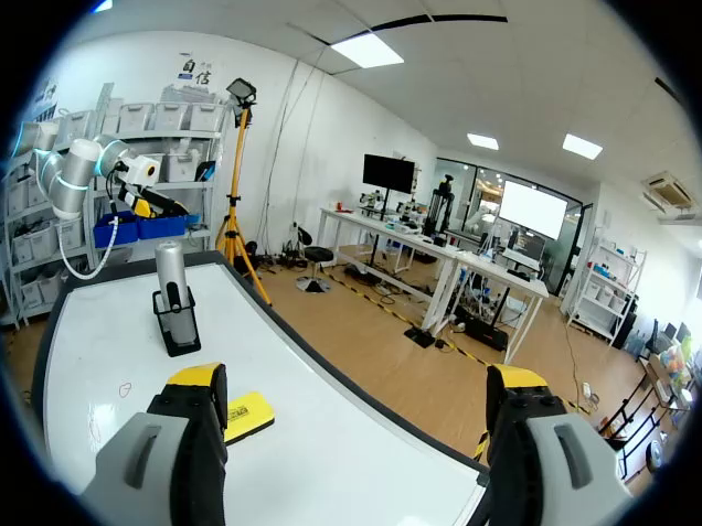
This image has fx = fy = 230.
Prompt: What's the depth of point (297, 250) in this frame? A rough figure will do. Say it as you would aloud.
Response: Three hundred one centimetres.

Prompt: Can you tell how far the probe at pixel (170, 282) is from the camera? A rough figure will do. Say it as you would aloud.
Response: Twenty-seven centimetres.

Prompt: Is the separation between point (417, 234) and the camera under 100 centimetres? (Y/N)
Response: N.

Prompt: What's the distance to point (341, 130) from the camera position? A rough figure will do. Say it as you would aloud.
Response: Three hundred one centimetres.

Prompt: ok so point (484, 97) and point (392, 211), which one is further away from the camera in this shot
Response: Point (392, 211).

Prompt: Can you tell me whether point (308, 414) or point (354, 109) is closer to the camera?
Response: Point (308, 414).

